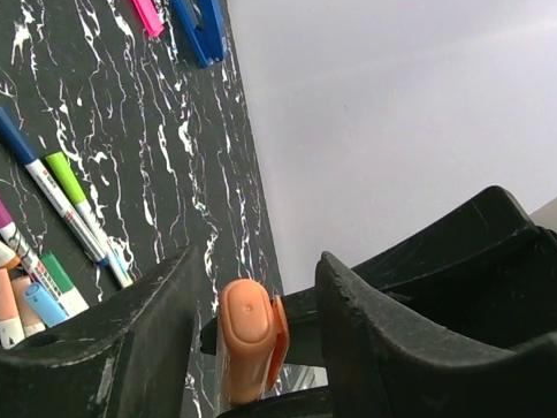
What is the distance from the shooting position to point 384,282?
0.163 m

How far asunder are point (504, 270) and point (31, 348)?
155 millimetres

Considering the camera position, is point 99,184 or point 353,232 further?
point 353,232

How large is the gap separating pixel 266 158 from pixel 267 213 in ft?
0.331

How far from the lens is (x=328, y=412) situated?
13.6cm

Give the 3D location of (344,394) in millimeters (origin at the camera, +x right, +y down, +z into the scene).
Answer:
(14, 41, 100)

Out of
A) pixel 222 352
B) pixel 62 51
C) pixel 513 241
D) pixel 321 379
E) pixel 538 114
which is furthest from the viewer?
pixel 321 379

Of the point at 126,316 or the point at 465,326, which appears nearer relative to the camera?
the point at 126,316

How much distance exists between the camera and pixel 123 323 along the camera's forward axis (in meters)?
0.084

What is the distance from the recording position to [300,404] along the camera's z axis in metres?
0.137

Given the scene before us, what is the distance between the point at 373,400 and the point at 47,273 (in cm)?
27.9

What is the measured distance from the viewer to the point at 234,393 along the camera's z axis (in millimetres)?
132

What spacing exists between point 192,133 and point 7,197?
0.934ft

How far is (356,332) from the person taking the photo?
3.45 inches

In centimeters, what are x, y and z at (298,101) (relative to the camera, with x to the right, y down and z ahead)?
(3.4, -18.2, 76.9)

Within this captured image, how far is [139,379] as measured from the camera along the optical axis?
0.271 ft

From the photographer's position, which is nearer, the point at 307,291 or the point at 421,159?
the point at 307,291

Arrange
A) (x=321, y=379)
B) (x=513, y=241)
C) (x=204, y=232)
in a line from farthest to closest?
1. (x=321, y=379)
2. (x=204, y=232)
3. (x=513, y=241)

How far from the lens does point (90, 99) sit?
0.376 m

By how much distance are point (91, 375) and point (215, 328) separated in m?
0.095

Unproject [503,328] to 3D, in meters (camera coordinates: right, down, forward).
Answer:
(0.078, 0.042, 0.160)

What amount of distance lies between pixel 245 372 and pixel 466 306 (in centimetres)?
9.4

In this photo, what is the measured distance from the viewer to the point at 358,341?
0.086 metres
